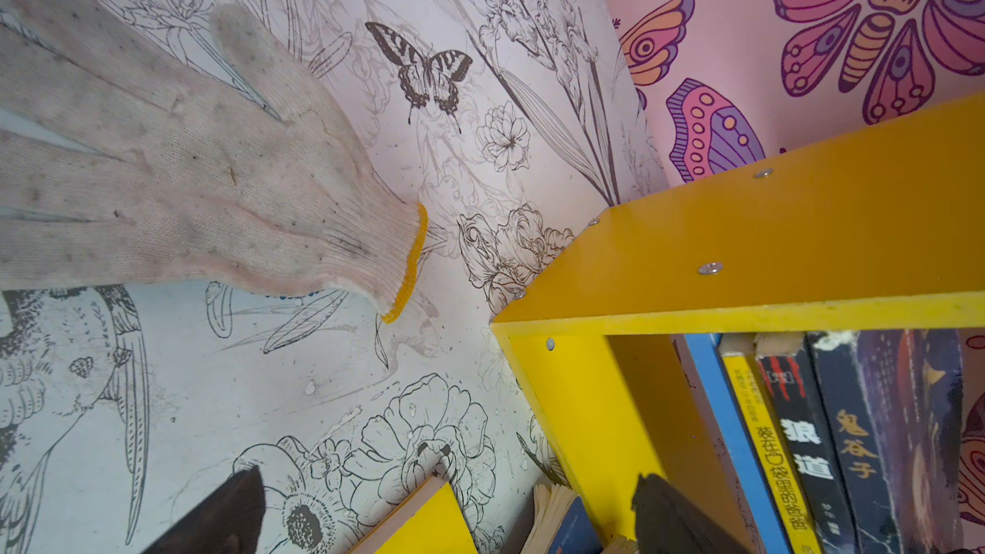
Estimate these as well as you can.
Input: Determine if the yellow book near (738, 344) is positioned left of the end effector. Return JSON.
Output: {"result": false}
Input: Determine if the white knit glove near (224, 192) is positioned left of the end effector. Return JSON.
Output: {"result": true}
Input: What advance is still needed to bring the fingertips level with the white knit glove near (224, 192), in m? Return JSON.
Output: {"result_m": 0.126}
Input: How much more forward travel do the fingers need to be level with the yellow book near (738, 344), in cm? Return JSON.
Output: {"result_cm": 7.7}
